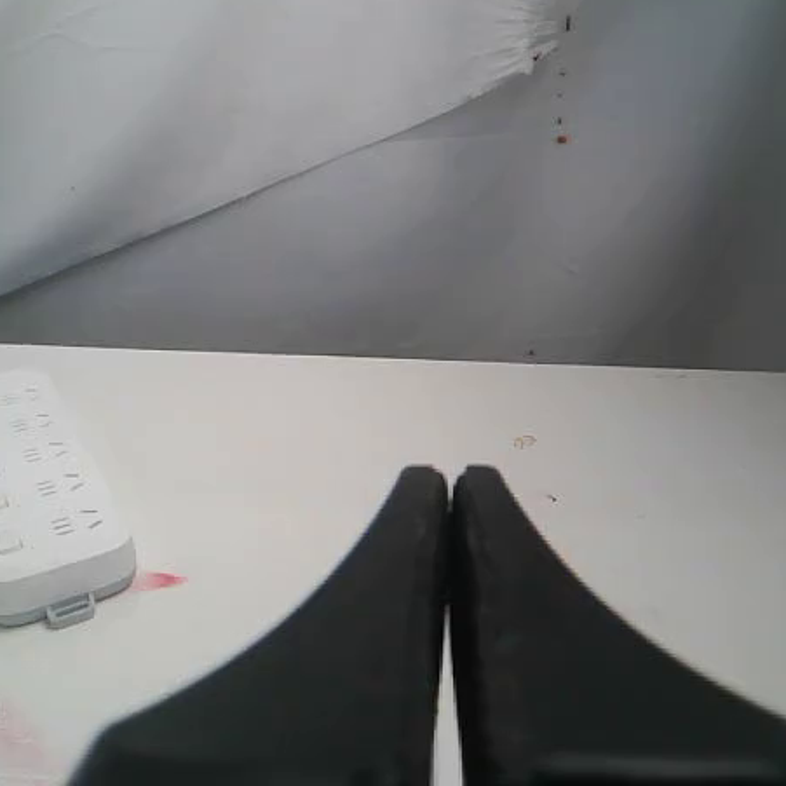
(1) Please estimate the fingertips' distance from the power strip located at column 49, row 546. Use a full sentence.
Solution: The separation between the fingertips and the power strip located at column 49, row 546 measures 38.2 centimeters.
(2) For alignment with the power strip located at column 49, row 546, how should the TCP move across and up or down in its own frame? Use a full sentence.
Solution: In the gripper's own frame, pointing the fingers straight at the power strip located at column 49, row 546 calls for a shift of 19.5 centimeters to the left and 18.1 centimeters down.
